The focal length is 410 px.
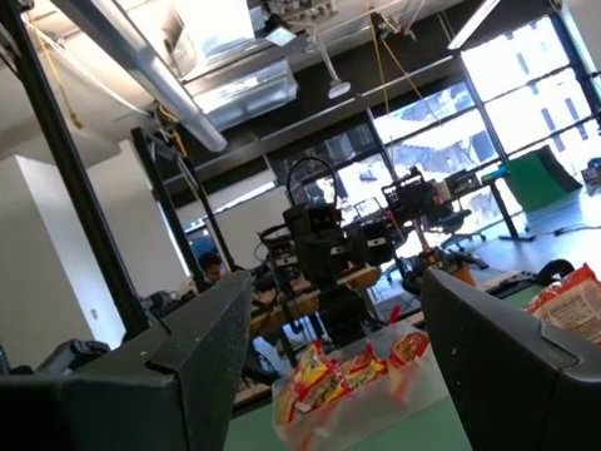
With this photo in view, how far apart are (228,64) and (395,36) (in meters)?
2.10

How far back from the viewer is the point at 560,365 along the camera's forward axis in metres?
0.06

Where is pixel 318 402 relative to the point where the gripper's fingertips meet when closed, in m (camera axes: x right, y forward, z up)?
(0.010, 0.394, -0.200)

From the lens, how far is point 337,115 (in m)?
4.73

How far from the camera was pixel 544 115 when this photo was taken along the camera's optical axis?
459.1 cm

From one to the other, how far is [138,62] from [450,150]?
3425 millimetres

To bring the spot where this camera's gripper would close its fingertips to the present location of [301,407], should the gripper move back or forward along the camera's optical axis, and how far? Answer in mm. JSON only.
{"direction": "forward", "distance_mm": 392}

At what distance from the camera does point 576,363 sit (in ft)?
0.20

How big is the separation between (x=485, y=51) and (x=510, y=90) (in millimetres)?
526

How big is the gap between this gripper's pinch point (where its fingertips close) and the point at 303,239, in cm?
47.9

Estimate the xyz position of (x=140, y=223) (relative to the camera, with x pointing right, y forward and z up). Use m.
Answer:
(-1.521, 3.933, 0.018)

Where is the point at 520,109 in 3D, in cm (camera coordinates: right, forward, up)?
(250.6, 460.1, 132.1)

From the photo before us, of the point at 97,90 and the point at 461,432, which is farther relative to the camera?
the point at 97,90

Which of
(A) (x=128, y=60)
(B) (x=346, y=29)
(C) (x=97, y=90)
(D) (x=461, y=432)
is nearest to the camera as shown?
(D) (x=461, y=432)

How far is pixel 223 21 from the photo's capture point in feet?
9.99

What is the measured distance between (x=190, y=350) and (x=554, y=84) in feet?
18.40

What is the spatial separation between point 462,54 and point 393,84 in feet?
2.78

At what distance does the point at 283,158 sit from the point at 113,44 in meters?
2.56

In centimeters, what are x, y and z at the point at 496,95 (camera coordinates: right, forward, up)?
(222.8, 459.7, 147.3)

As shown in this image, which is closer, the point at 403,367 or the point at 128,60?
the point at 403,367

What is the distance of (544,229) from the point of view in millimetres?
4127

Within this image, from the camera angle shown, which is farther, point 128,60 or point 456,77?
point 456,77

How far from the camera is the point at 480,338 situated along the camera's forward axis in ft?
0.26

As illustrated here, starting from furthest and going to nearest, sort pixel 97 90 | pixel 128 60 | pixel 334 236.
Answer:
pixel 97 90 > pixel 128 60 > pixel 334 236

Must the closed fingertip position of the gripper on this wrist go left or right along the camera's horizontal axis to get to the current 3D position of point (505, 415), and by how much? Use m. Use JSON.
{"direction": "right", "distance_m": 0.025}

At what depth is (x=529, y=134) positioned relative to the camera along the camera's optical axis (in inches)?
181.26

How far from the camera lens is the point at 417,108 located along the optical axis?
4691 mm
